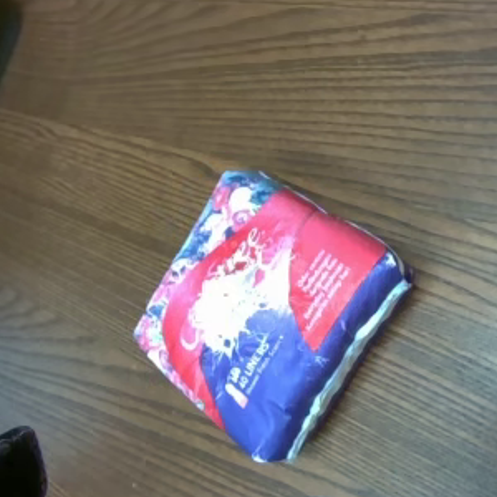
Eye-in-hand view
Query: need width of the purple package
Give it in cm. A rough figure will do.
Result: About 12 cm
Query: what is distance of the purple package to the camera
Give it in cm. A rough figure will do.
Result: About 28 cm
